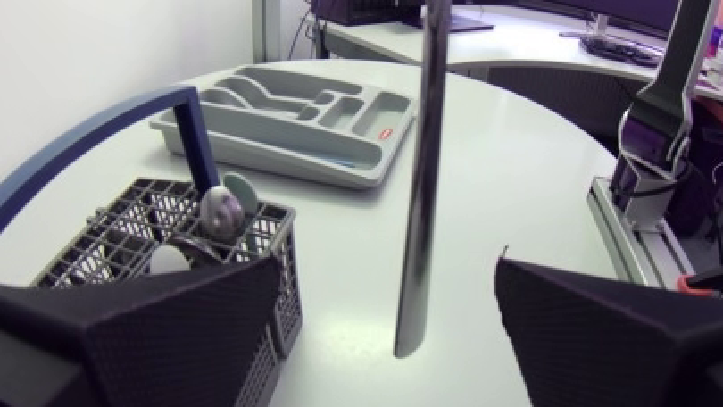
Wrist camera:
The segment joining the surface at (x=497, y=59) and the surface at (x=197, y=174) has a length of 1039 millimeters.
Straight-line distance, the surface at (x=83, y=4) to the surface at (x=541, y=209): 873 millimeters.
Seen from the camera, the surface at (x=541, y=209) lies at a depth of 486 millimeters.
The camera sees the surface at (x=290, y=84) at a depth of 743 millimeters.
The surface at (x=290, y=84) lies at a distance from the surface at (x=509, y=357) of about 619 millimeters.
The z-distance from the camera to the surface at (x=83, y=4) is 577 millimeters.
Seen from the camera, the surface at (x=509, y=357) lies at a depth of 312 millimeters.
